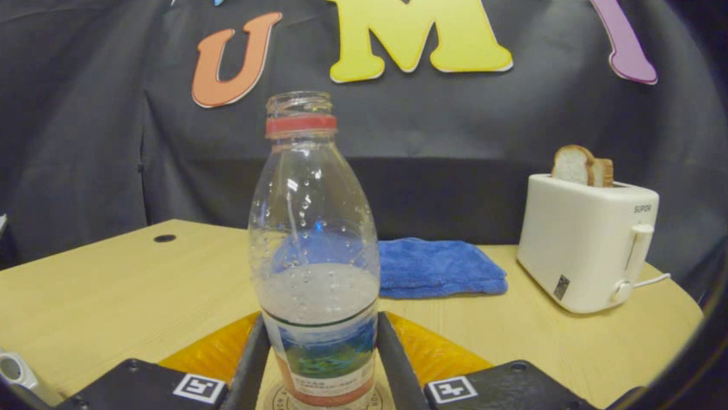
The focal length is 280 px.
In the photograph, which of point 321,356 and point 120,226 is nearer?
point 321,356

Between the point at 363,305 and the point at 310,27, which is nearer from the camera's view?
the point at 363,305

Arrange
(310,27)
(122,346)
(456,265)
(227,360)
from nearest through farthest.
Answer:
(227,360), (122,346), (456,265), (310,27)

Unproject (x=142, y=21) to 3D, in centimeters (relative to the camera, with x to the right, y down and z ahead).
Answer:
(-94.5, -92.9, 64.0)

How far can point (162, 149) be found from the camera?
73.2cm

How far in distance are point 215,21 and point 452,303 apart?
1078 mm

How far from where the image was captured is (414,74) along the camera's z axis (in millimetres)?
436

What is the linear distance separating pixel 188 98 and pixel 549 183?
3.035 feet

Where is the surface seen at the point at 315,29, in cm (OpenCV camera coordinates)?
(-9.5, -44.5, 49.6)

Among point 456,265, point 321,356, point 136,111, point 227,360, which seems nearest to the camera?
point 227,360

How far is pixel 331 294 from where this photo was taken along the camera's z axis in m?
0.103

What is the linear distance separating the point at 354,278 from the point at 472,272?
0.970ft

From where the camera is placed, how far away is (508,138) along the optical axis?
398 mm

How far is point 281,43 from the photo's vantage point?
21.01 inches

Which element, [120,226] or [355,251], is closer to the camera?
[355,251]

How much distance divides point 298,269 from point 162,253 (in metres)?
0.515

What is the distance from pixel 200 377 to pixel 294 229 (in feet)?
0.238

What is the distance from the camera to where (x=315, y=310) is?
10.1 cm

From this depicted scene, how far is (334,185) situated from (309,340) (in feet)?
0.244

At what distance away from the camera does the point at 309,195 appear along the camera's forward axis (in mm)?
102

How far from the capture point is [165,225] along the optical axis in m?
0.647

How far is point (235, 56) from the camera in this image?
0.595m

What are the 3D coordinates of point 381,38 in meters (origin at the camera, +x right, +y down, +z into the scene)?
(0.046, -0.361, 0.443)
